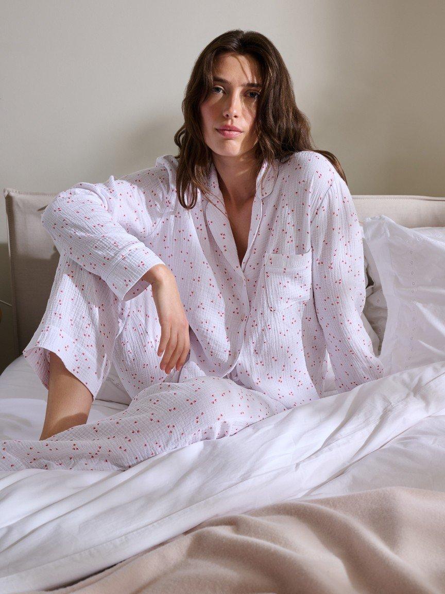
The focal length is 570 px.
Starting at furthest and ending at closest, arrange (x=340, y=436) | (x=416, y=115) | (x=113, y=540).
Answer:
1. (x=416, y=115)
2. (x=340, y=436)
3. (x=113, y=540)

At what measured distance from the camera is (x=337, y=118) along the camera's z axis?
7.02ft

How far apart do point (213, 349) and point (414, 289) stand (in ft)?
1.88

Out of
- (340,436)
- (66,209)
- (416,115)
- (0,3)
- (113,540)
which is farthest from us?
(416,115)

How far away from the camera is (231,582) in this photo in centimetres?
57

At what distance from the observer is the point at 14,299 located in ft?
6.06

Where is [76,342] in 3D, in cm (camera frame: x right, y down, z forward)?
(-29, 9, 115)

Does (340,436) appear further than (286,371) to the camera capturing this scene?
No

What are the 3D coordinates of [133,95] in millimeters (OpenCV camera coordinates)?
(-308, -695, 1956)

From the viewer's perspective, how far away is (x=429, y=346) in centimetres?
142

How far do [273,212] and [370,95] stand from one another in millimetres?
1065

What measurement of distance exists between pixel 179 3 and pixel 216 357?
1.29 metres

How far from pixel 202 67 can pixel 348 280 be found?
1.94 ft

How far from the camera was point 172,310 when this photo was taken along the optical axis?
1.15 meters

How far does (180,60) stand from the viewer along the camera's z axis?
76.9 inches

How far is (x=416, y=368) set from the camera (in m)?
1.15

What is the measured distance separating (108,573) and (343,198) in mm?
946

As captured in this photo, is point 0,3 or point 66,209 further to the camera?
point 0,3

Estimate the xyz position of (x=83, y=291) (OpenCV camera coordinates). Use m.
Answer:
(-0.29, -0.01, 1.18)

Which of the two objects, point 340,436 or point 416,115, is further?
point 416,115

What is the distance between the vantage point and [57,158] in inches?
77.8

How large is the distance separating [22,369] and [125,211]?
565 mm

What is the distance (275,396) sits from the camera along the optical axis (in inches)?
51.5
